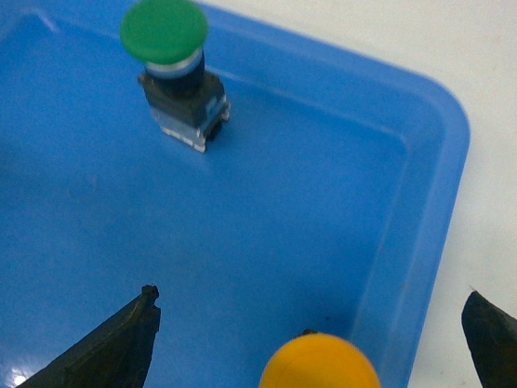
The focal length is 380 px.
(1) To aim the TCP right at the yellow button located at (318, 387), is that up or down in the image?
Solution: down
